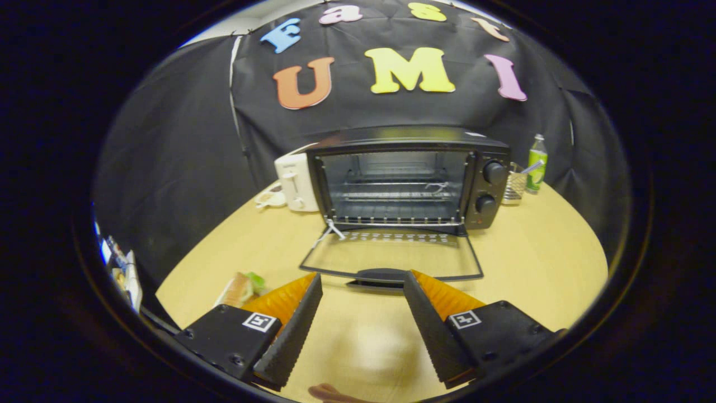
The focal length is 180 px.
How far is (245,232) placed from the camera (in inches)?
16.87

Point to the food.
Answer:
[241, 287]

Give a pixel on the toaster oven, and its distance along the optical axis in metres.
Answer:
(410, 177), 0.485 metres

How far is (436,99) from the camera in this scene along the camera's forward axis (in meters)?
0.550

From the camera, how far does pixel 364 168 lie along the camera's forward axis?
518 mm

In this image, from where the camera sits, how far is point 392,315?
0.627ft

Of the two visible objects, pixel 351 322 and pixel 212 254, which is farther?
pixel 212 254

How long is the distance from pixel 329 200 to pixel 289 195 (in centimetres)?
15.4

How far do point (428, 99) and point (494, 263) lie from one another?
2.226 feet

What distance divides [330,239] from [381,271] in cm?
15.0

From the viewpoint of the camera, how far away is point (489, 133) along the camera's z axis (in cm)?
55.8

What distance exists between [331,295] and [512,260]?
301 millimetres

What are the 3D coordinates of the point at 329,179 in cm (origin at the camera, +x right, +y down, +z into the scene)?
(-5.9, -6.1, 32.5)

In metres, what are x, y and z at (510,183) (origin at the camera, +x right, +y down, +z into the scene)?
(0.398, -0.078, 0.370)

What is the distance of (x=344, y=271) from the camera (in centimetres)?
27.5

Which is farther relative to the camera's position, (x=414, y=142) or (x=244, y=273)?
(x=244, y=273)

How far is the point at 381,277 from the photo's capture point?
0.725ft

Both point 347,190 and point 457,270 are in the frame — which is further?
point 347,190

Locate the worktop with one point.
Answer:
(537, 252)

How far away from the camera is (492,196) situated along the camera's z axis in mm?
251
